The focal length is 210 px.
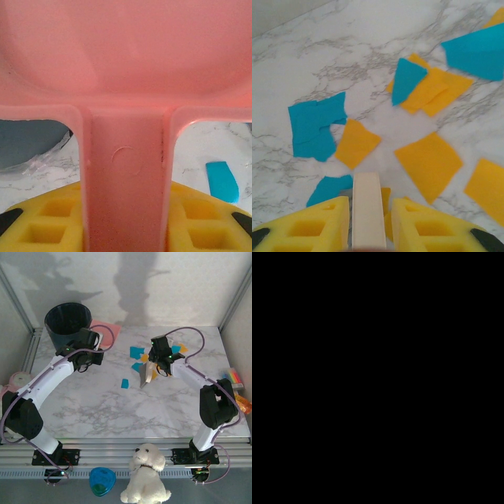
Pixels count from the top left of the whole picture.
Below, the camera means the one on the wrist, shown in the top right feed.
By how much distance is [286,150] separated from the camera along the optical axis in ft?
0.902

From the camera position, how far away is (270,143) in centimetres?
28.5

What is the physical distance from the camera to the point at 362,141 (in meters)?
0.252

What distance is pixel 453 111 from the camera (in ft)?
0.775

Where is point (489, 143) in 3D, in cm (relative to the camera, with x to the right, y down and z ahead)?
(11.4, 1.8, 21.7)

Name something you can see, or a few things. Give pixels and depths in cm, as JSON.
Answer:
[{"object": "cream brush handle", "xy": [369, 205], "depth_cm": 9.4}]

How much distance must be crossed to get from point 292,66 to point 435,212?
0.316 m

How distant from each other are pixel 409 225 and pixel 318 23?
35.0 centimetres

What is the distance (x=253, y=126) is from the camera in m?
0.302

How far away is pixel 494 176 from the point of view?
206 mm

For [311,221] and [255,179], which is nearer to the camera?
[311,221]

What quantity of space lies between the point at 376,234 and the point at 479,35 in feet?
0.852

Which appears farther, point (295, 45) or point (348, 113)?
point (295, 45)

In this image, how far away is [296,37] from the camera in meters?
0.338

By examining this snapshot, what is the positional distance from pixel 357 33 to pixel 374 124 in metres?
0.148

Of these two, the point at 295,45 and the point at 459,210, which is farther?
the point at 295,45

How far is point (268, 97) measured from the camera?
31.2cm

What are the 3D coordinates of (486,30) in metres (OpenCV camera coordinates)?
(0.129, -0.113, 0.251)
